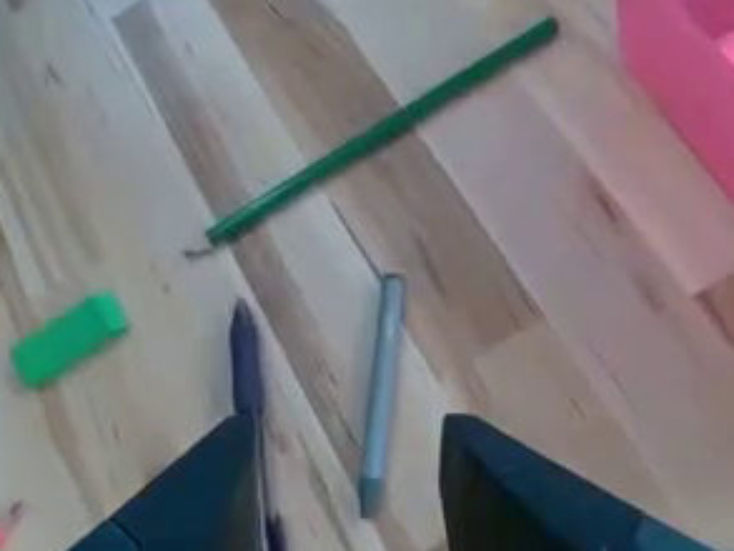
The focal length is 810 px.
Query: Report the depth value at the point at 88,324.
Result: about 32.4 centimetres
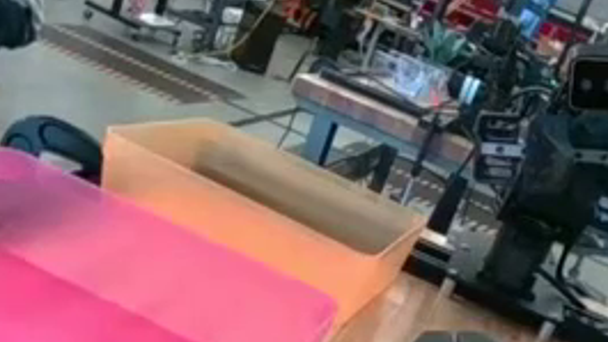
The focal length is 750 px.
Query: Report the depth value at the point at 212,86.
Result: about 443.9 centimetres
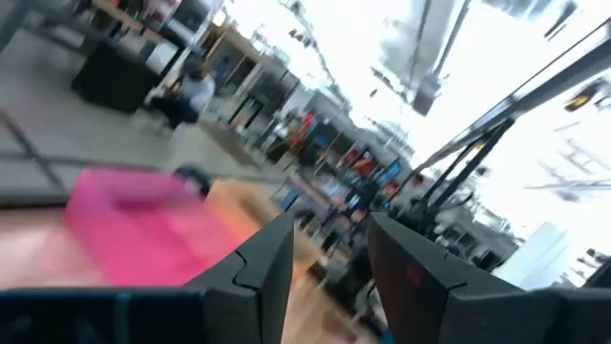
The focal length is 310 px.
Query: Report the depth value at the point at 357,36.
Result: about 412.2 centimetres
